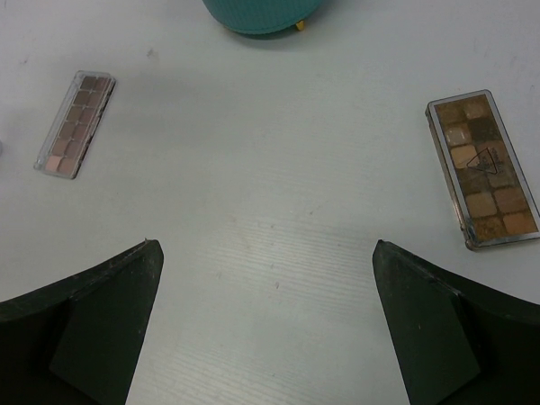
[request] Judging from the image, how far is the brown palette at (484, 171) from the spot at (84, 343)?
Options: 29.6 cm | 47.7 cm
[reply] 29.6 cm
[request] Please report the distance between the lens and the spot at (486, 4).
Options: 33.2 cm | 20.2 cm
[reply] 33.2 cm
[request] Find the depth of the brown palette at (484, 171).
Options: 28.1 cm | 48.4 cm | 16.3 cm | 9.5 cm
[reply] 28.1 cm
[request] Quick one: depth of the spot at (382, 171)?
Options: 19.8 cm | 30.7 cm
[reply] 30.7 cm
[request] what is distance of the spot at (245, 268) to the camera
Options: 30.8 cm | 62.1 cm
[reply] 30.8 cm
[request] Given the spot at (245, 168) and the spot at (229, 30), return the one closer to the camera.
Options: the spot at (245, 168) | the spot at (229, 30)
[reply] the spot at (245, 168)
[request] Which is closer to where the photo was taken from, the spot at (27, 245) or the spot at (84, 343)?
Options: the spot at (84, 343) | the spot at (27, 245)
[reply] the spot at (84, 343)
